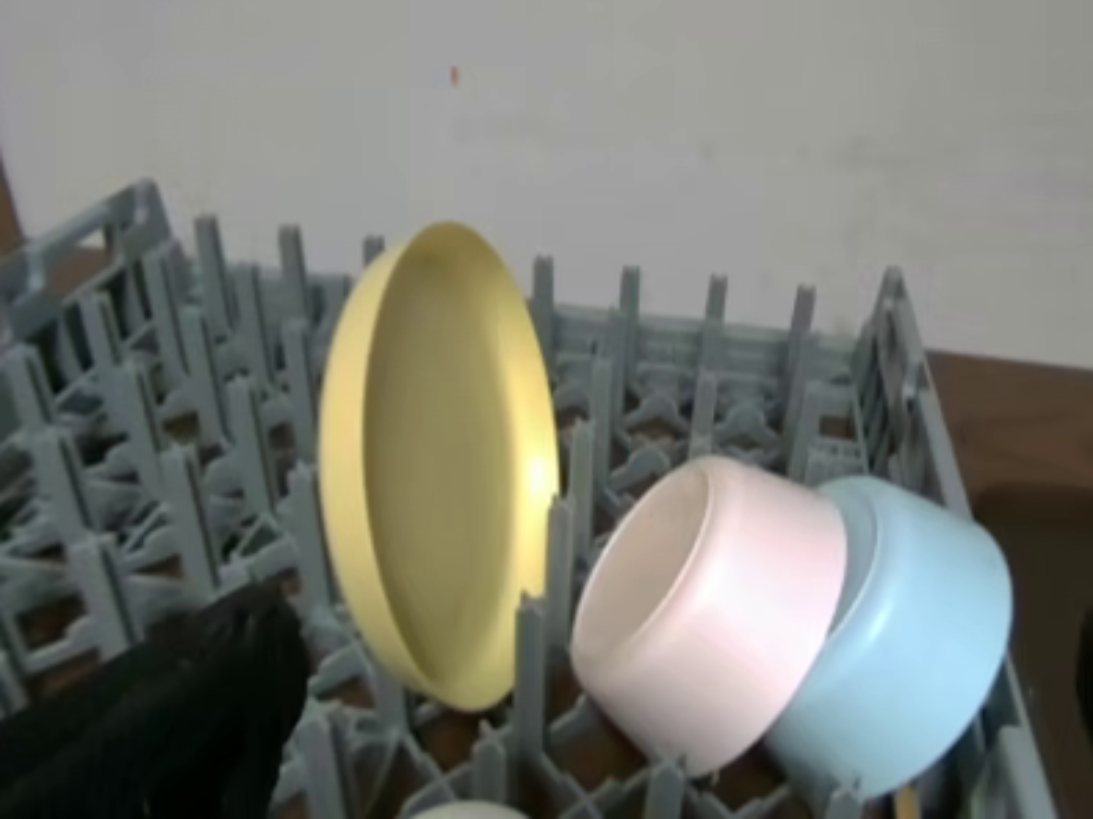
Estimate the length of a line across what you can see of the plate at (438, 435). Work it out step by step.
Physical span ≈ 17.0 cm
Endpoints: (438, 225), (438, 698)
Apparent span = 698 - 225 = 473 px
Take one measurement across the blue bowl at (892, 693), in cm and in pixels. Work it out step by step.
Physical span ≈ 5.5 cm
Endpoints: (830, 632), (997, 670)
Apparent span = sqrt((997 - 830)^2 + (670 - 632)^2) = 171 px
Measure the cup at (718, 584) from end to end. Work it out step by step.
Physical span ≈ 10.2 cm
Endpoints: (640, 743), (773, 476)
Apparent span = sqrt((773 - 640)^2 + (743 - 476)^2) = 298 px
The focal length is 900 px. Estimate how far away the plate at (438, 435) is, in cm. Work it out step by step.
Depth = focal length * physical span / apparent span = 900 * 17.0 / 473 = 32.3 cm
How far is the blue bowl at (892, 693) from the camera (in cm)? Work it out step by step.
Depth = focal length * physical span / apparent span = 900 * 5.5 / 171 = 28.9 cm
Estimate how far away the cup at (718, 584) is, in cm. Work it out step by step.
Depth = focal length * physical span / apparent span = 900 * 10.2 / 298 = 30.8 cm
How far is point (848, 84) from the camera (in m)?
0.588
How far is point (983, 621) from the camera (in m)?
0.296
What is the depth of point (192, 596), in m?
0.395
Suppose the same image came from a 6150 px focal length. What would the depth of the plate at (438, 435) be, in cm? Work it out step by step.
Depth = focal length * physical span / apparent span = 6150 * 17.0 / 473 = 221.0 cm
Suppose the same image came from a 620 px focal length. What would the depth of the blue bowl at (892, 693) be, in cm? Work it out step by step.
Depth = focal length * physical span / apparent span = 620 * 5.5 / 171 = 19.9 cm
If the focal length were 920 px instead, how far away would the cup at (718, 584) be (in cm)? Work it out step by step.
Depth = focal length * physical span / apparent span = 920 * 10.2 / 298 = 31.5 cm
